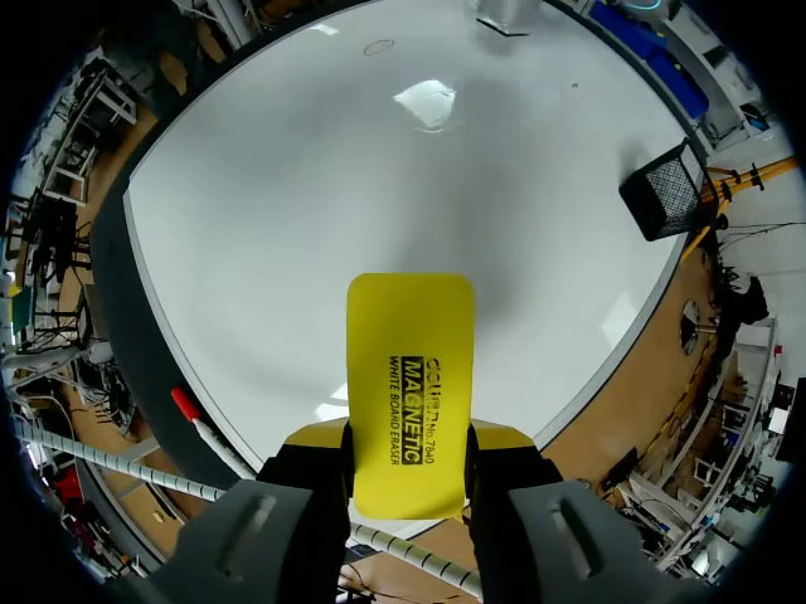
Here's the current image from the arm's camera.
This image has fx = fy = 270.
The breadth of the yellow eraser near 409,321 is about 4 cm.
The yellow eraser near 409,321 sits 9 cm from the camera.
